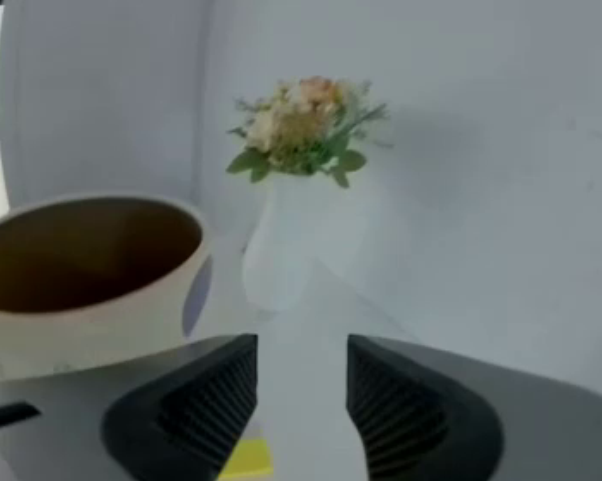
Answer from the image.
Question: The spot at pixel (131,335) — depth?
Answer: Looking through the camera, the spot at pixel (131,335) is about 10 centimetres away.

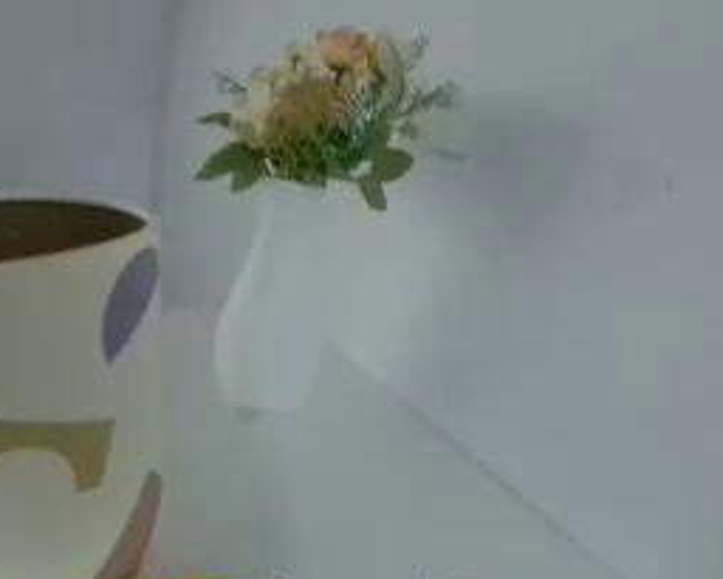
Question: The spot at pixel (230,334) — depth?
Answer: Looking through the camera, the spot at pixel (230,334) is about 36 centimetres away.

